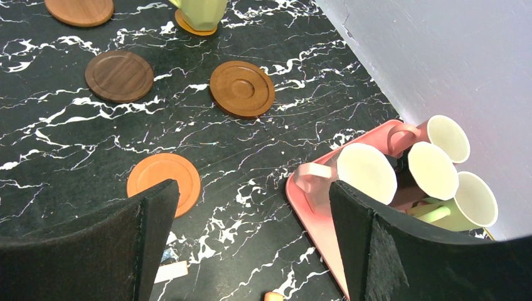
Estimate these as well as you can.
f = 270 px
Prompt: How many cm is the yellow-green mug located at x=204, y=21 from the camera along each axis? The axes are x right, y down, z forward; give signed x, y, z.
Response: -10.3, -21.8, 44.8

